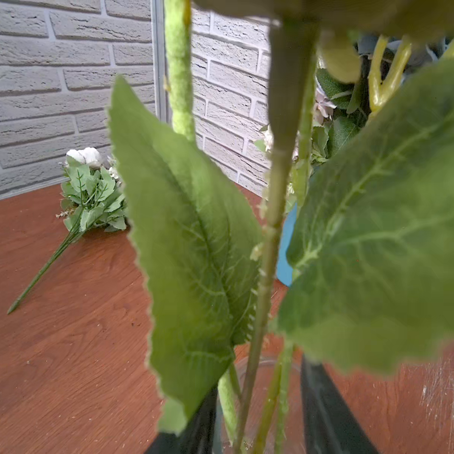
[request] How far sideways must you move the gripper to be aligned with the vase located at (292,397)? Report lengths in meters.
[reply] 0.011 to the right
